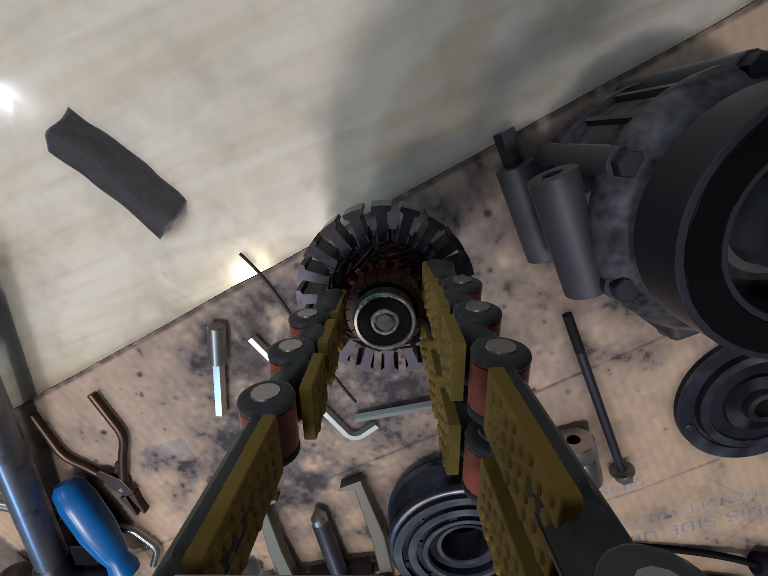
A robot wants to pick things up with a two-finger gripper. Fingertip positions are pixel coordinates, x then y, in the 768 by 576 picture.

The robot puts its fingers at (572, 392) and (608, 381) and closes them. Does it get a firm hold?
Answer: Yes

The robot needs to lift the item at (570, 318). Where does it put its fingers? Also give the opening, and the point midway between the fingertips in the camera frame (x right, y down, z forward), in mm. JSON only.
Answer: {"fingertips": [[575, 405], [613, 390]], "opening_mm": 29, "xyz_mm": [157, 82, 307]}

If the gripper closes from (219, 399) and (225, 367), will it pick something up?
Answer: No

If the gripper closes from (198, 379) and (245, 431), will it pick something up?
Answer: No

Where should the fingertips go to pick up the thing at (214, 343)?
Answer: [[201, 366], [245, 369]]

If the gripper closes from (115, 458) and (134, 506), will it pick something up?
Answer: No

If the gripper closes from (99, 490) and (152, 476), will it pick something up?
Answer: Yes

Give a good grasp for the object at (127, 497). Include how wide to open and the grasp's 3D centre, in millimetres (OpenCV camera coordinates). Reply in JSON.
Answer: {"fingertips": [[43, 445], [127, 406]], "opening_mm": 86, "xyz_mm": [-238, 110, 325]}

